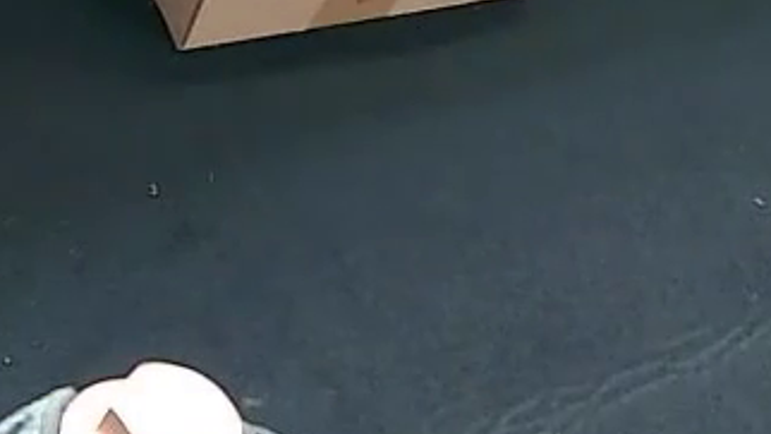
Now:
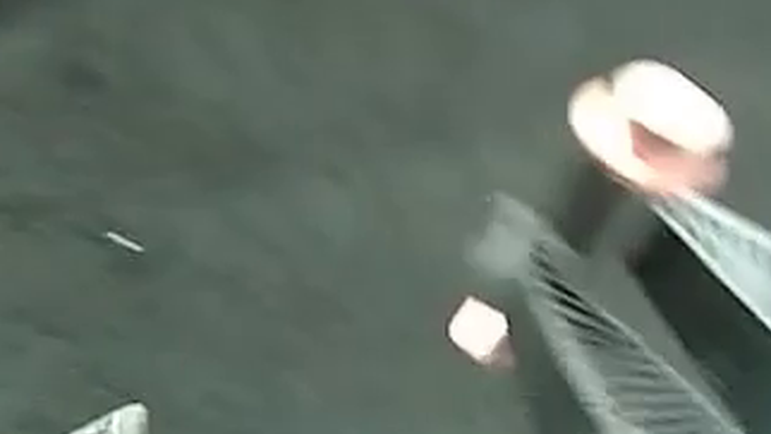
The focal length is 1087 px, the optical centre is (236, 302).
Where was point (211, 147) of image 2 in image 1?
out of view
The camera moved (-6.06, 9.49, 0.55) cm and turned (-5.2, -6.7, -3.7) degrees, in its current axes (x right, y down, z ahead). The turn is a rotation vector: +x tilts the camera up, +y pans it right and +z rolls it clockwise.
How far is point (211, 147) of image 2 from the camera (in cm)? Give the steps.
In image 1: out of view, so can't triangulate
Estimated depth: about 33.1 cm
